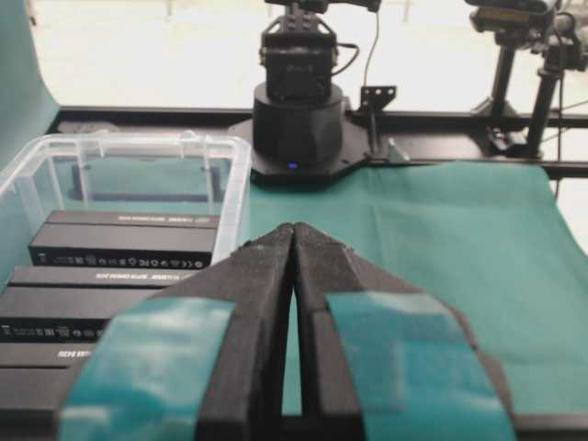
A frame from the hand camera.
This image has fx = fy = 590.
The point at [545, 225] has a depth from the camera of 0.682 metres.
The picture puts the point at [352, 124] at a depth of 0.870 metres.
The distance between the camera and the point at [128, 155] comes out to 0.509 metres.
Relative to the camera, the point at [225, 237] sits at a depth of 0.388 metres.
From where the picture was taken, the point at [556, 130] is about 0.913 metres away.
The point at [556, 130] and the point at [166, 73] are 2.205 metres apart.
Along the camera's viewing axis, the point at [505, 83] is 0.854 metres out.
The depth at the point at [166, 73] is 2.805 metres.
